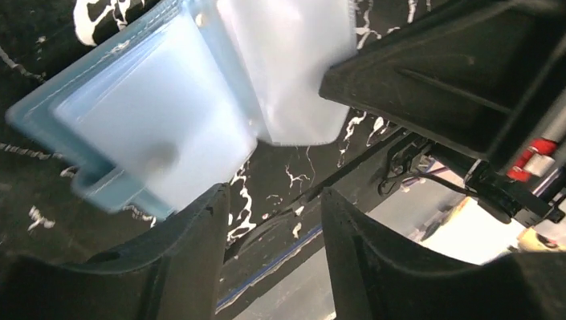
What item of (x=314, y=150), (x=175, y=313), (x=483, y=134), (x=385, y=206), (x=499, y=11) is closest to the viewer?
(x=175, y=313)

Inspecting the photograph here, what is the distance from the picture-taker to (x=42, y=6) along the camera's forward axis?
11.0 centimetres

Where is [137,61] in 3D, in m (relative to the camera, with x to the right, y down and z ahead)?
(-0.056, -0.038, 0.130)

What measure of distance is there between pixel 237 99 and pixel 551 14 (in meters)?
0.131

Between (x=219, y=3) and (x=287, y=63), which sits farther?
(x=287, y=63)

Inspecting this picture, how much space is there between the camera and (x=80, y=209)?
17.0 centimetres

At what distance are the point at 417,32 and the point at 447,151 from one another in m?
0.316

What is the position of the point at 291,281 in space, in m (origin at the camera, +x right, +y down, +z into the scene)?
(0.011, 0.156, 0.447)

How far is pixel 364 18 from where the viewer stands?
218mm

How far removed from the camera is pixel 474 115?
151mm

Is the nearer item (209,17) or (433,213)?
(209,17)

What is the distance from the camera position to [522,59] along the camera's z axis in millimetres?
131

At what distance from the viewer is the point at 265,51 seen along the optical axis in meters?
0.156

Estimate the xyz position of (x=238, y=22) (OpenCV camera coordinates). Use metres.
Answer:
(-0.019, -0.058, 0.146)

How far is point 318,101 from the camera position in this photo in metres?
0.179

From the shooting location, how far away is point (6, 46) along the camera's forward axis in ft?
0.363

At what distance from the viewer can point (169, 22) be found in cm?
13.1

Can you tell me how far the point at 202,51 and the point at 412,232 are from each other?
0.735m

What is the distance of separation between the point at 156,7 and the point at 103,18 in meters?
0.020

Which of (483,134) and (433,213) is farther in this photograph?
(433,213)

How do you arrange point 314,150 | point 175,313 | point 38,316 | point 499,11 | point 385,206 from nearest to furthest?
point 38,316 < point 175,313 < point 499,11 < point 314,150 < point 385,206

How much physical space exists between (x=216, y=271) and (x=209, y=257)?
0.016 m

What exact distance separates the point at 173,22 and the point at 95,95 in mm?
40
